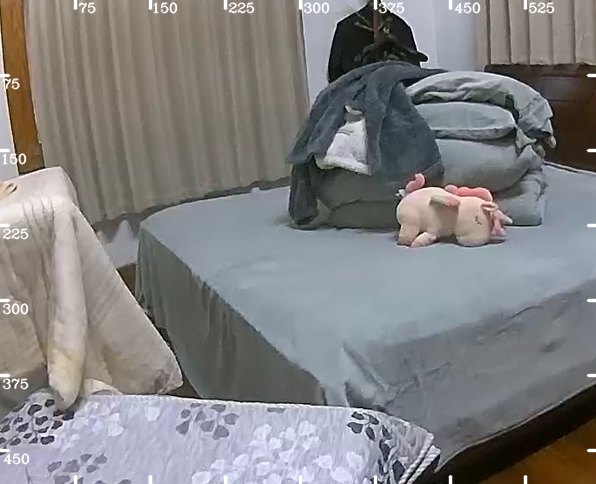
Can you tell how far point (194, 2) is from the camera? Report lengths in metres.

2.60 meters

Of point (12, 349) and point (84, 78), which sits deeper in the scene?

Point (84, 78)

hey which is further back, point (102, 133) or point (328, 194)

Point (102, 133)

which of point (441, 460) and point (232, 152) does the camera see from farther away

Point (232, 152)

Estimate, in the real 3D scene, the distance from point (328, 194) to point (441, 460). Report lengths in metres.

0.99 meters

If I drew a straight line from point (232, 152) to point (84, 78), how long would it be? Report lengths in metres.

0.91 meters

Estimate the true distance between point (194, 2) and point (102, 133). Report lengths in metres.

0.82 meters

